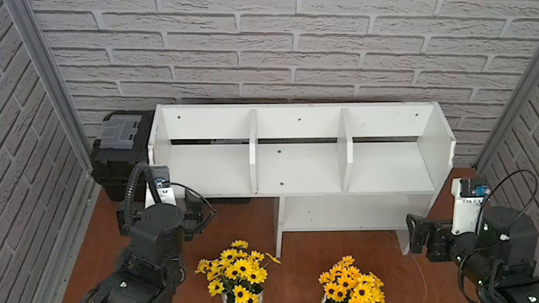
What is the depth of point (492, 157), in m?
1.209
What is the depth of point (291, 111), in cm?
84.2
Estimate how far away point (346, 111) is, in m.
0.845
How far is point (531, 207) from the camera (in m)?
1.037
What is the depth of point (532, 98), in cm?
104.3
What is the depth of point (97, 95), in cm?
110.9
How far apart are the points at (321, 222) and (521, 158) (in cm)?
59.2
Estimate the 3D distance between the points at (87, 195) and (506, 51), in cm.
116.5
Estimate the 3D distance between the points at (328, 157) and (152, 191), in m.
0.435
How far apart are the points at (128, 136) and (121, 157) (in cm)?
6.1
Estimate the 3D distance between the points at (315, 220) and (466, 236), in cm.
36.1
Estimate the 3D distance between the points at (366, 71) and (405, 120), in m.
0.237
